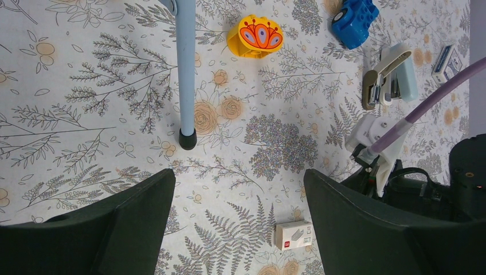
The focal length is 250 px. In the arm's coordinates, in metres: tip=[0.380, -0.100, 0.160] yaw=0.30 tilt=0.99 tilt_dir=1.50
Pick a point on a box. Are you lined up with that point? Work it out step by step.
Box: at (294, 232)
Going straight down, the gripper lands at: (178, 158)
Gap right in the picture ≈ 0.156 m
Gap up in the picture ≈ -0.105 m
Picture right, in the arm's axes = (cos(yaw), sin(yaw)) = (cos(0.30), sin(0.30)) = (0.955, 0.296)
Picture up, in the arm's axes = (-sin(yaw), cos(yaw)) = (-0.296, 0.955)
Move = gap right × picture right + gap up × picture up = 0.156 × (0.955, 0.296) + (-0.105) × (-0.296, 0.955) = (0.180, -0.054) m
Goal = tip + move = (0.380, -0.100) + (0.180, -0.054) = (0.560, -0.154) m
Distance to move = √(0.180² + (-0.054)²) = 0.188 m
Lined up (within 0.02 m)? 0.188 ≥ 0.02, so no
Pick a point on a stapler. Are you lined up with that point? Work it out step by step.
Stapler: at (388, 81)
Going straight down, the gripper lands at: (178, 158)
Gap right in the picture ≈ 0.359 m
Gap up in the picture ≈ 0.128 m
Picture right, in the arm's axes = (cos(yaw), sin(yaw)) = (cos(0.30), sin(0.30)) = (0.955, 0.296)
Picture up, in the arm's axes = (-sin(yaw), cos(yaw)) = (-0.296, 0.955)
Move = gap right × picture right + gap up × picture up = 0.359 × (0.955, 0.296) + 0.128 × (-0.296, 0.955) = (0.305, 0.229) m
Goal = tip + move = (0.380, -0.100) + (0.305, 0.229) = (0.685, 0.129) m
Distance to move = √(0.305² + 0.229²) = 0.381 m
Lined up (within 0.02 m)? 0.381 ≥ 0.02, so no
